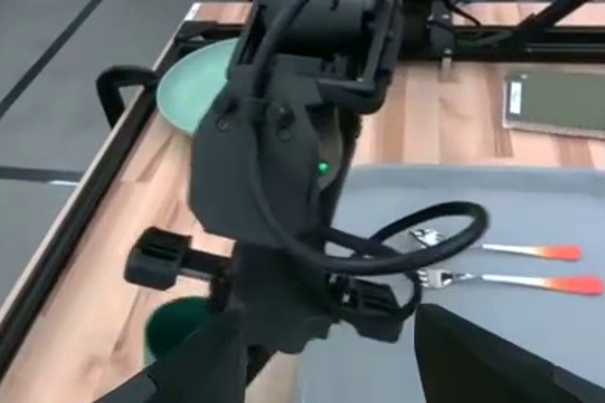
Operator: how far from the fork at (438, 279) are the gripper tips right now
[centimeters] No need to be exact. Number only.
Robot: 42
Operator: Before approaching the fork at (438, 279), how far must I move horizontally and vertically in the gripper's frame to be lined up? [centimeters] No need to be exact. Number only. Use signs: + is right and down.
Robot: 14, 15
